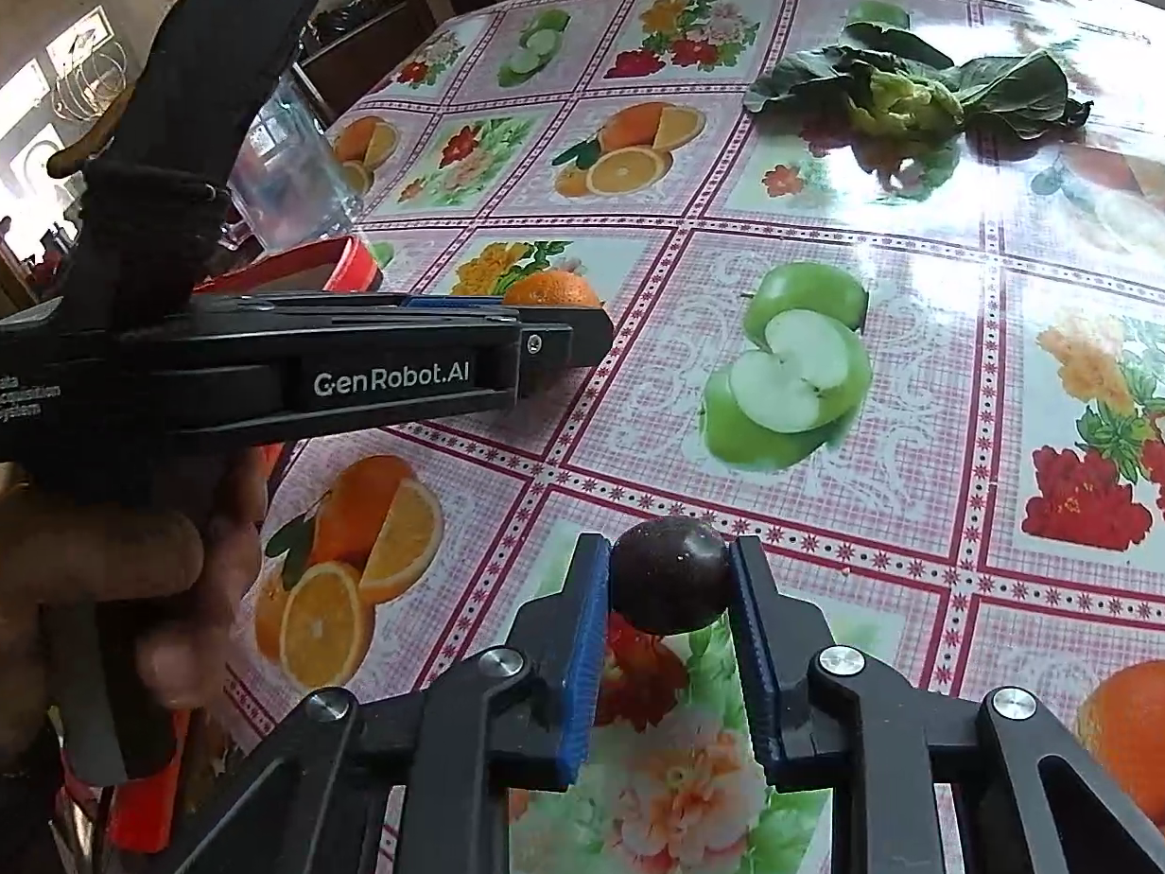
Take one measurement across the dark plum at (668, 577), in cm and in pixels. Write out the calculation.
Actual size ≈ 2.5 cm
Edges: (661, 518), (676, 634)
Size in the image = √((676 − 661)² + (634 − 518)²) = 117 px
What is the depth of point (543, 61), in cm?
36.6
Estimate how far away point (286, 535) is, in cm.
18.5
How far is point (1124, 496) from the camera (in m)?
0.124
